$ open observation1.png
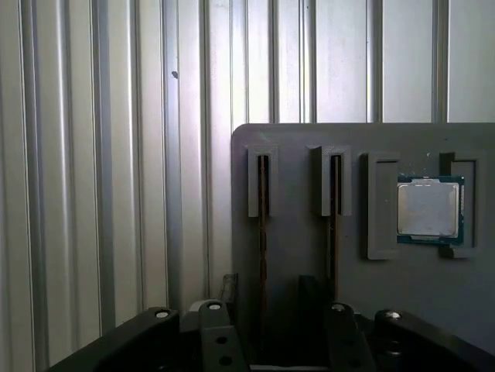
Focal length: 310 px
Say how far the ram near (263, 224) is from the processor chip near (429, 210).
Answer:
9.1 centimeters.
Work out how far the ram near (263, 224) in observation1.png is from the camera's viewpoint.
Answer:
16.2 centimeters.
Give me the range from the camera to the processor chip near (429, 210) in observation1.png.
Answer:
16.5 centimeters.
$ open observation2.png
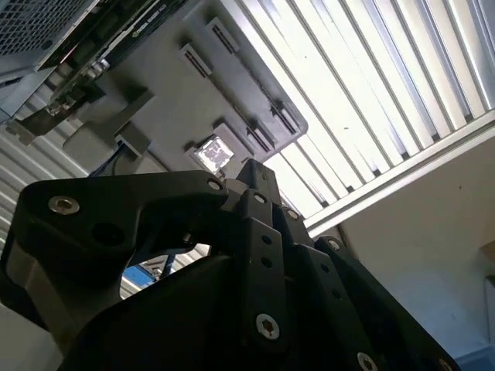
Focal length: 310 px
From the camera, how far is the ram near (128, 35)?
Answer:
24.3 centimeters.
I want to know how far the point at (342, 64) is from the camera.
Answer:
33.0 centimeters.
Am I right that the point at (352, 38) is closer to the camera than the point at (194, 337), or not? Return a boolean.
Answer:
False
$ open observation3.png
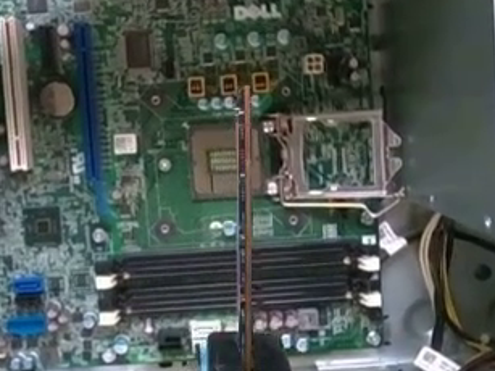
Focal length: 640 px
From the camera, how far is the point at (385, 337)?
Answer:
39.9 centimeters.
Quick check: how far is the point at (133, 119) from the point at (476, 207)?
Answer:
19.5 centimeters.
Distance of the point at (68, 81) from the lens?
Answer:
35.8 centimeters.
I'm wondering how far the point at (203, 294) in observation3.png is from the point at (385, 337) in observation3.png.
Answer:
11.6 centimeters.
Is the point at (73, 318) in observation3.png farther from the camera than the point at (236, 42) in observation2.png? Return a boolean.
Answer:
True
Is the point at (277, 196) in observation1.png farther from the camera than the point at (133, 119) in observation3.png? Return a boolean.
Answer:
False
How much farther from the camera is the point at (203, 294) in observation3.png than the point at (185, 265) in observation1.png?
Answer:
19.5 centimeters.
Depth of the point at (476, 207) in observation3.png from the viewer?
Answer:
26.0 centimeters.
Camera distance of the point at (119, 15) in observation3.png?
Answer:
35.8 centimeters.
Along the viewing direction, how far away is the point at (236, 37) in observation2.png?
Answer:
31.1 centimeters.
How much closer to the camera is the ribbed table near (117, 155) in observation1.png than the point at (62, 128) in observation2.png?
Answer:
19.2 centimeters.
